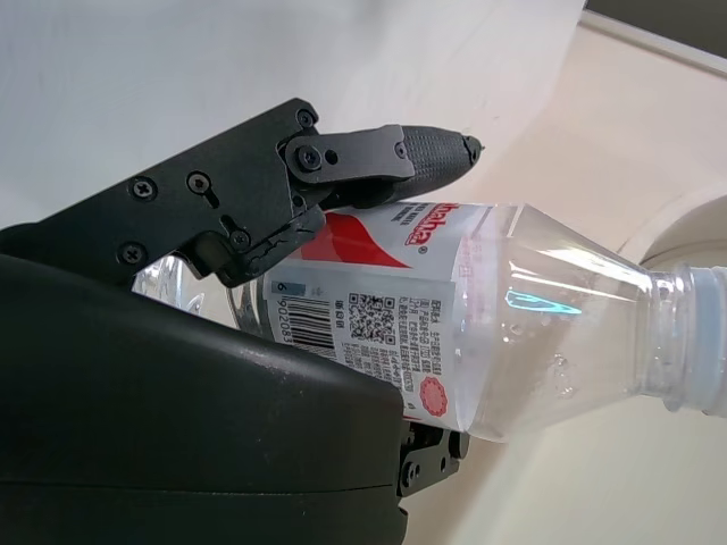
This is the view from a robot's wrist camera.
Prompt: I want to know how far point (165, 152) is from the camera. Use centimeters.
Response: around 21.8 centimeters

